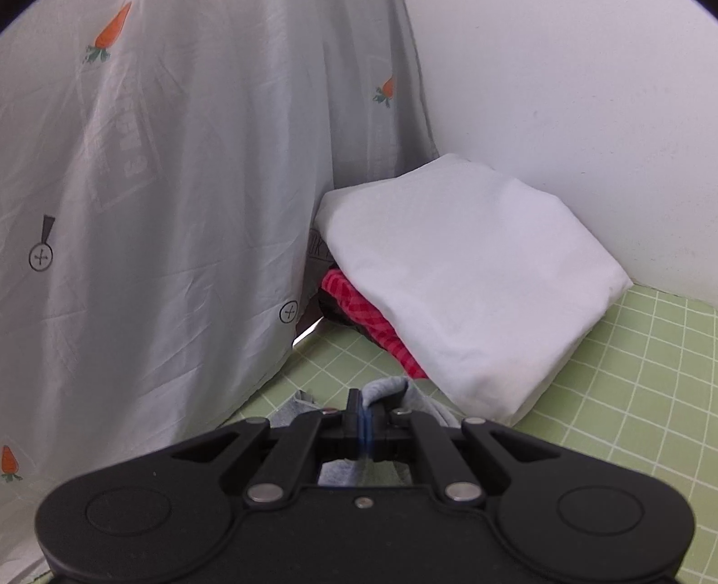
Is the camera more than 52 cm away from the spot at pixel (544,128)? no
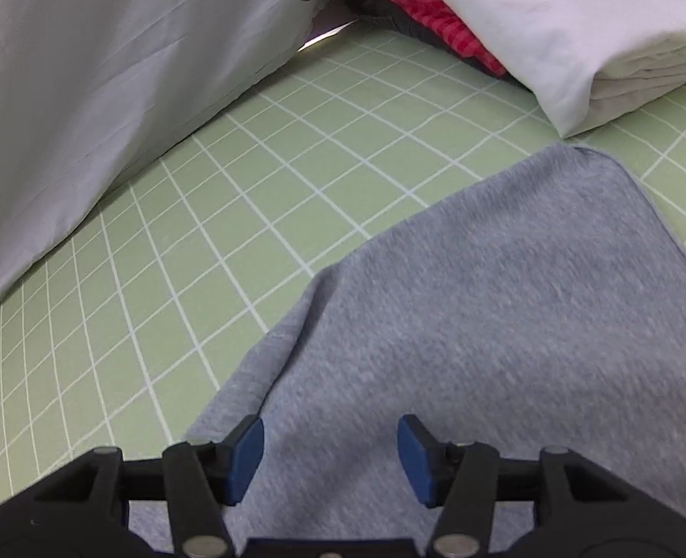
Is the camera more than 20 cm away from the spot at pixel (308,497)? no
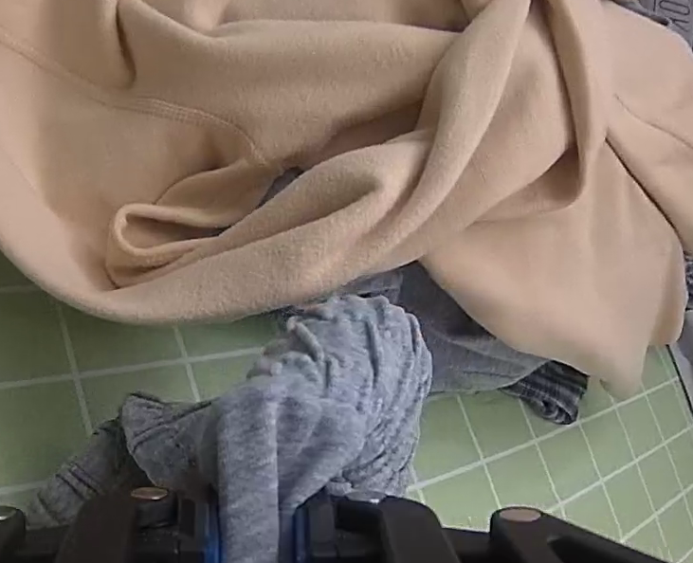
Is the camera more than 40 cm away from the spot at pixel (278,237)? no
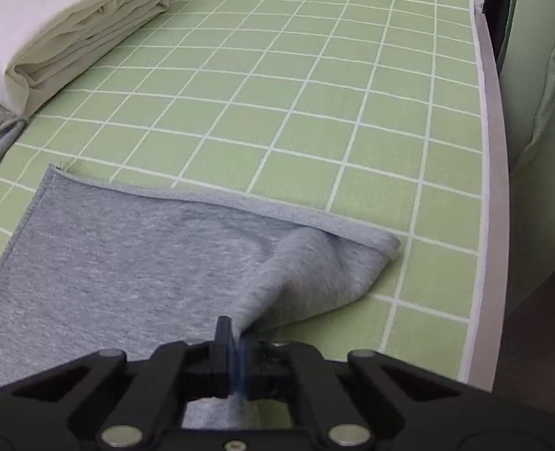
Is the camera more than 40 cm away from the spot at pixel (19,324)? no
